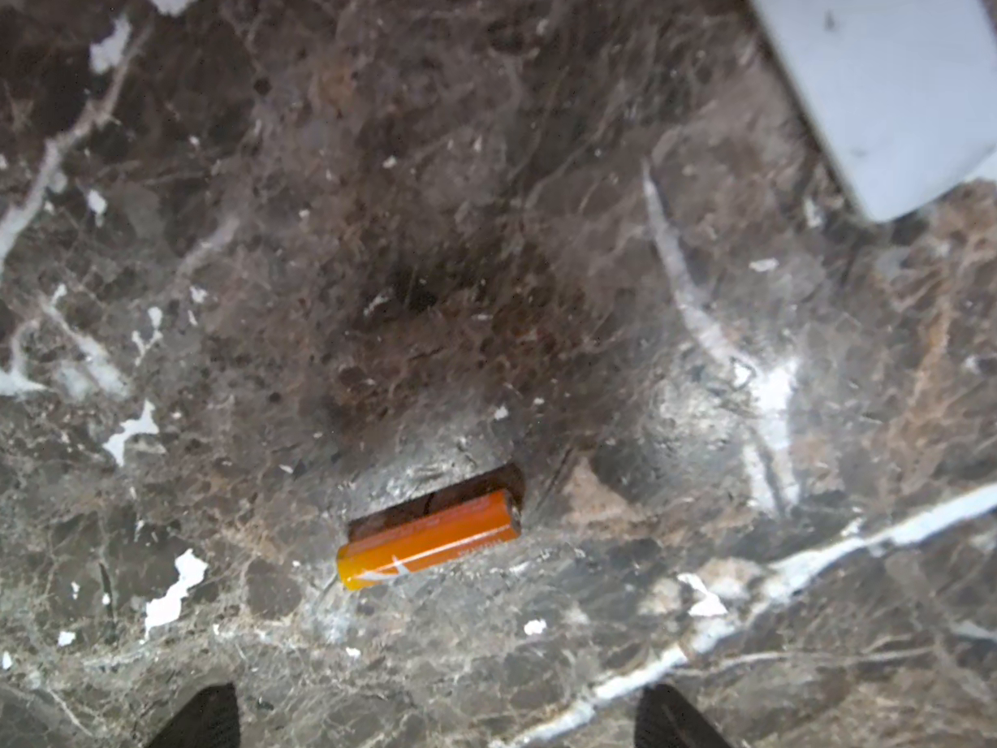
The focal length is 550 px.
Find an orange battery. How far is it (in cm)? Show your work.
Location: (425, 542)
Endpoints: (337, 570), (517, 510)
Apparent size = √((517 − 337)² + (570 − 510)²) = 190 px
True size ≈ 4.3 cm
Distance = focal length × true size / apparent size = 550 × 4.3 / 190 = 12.4 cm
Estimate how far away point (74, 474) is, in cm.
14.1
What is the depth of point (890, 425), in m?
0.11
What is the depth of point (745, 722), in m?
0.13
